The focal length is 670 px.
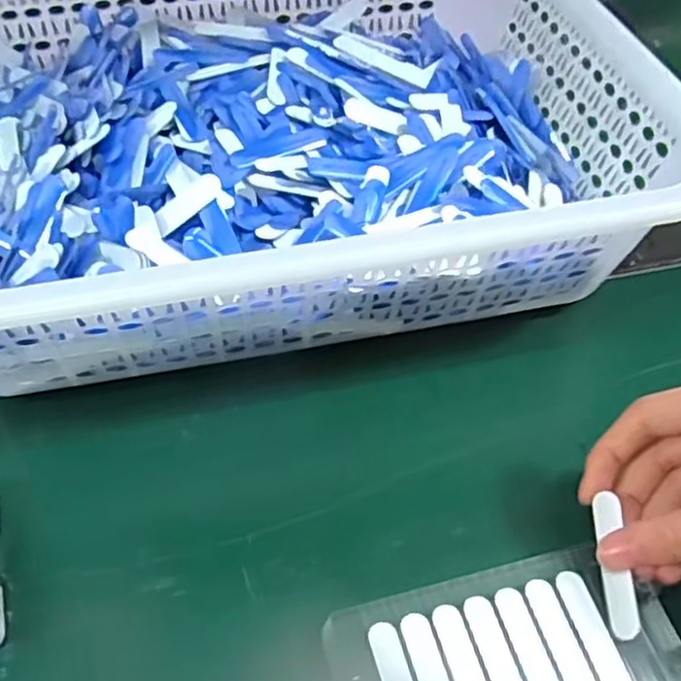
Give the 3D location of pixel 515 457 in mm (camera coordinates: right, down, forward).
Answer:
(75, 51, 288)

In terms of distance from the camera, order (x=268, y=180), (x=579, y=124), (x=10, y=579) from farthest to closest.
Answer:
(x=579, y=124)
(x=268, y=180)
(x=10, y=579)

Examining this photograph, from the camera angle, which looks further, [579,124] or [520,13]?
[520,13]

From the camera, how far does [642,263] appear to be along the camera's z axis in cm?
36.6

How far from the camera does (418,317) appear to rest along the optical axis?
306mm

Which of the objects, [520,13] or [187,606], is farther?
[520,13]

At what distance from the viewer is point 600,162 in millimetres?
351

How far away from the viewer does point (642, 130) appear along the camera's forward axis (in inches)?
12.78

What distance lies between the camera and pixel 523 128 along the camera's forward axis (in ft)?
1.230

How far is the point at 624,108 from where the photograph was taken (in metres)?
0.338

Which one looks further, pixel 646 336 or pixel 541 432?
pixel 646 336

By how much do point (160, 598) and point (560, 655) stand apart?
145mm

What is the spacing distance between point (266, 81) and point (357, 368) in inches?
6.24

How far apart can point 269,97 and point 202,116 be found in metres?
0.035

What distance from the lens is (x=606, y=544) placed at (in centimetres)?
23.7

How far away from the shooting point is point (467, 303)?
30.5 cm

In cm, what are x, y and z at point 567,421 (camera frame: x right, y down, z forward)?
(10.0, 3.7, 29.8)

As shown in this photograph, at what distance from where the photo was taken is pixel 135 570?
0.822ft

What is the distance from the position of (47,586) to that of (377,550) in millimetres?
128

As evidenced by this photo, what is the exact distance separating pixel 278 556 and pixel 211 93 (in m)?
0.236

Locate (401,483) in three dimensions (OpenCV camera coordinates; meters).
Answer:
(0.026, 0.062, 0.282)

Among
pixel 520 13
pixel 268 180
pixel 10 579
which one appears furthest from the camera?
pixel 520 13

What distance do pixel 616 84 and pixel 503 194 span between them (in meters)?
0.084
